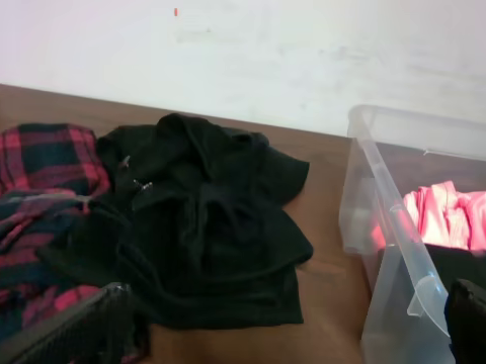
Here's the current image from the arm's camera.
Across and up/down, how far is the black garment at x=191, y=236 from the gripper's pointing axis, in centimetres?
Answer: left by 7.6 cm, down by 9.1 cm
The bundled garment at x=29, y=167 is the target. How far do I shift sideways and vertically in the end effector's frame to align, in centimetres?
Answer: left by 25.6 cm, down by 5.9 cm
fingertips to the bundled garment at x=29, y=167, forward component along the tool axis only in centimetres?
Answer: 23.2 cm
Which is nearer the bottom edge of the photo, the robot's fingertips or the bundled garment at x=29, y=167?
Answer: the robot's fingertips
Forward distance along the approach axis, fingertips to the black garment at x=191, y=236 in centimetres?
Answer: 15.9 cm
